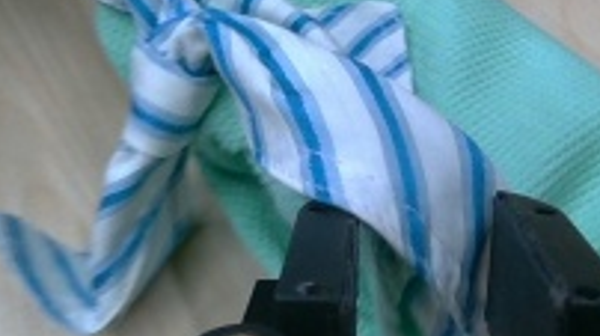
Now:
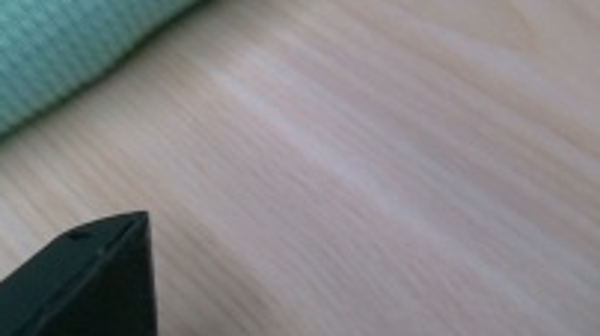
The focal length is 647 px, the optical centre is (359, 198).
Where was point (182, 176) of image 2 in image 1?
hidden
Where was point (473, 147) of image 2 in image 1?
out of view
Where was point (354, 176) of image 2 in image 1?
out of view
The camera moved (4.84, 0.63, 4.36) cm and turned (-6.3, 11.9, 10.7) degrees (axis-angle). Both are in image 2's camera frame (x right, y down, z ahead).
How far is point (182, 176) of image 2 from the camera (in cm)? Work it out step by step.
In image 1: hidden, so can't triangulate
Estimated depth: about 12.1 cm
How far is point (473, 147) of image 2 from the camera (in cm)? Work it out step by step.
In image 1: out of view, so can't triangulate
Estimated depth: about 12.4 cm
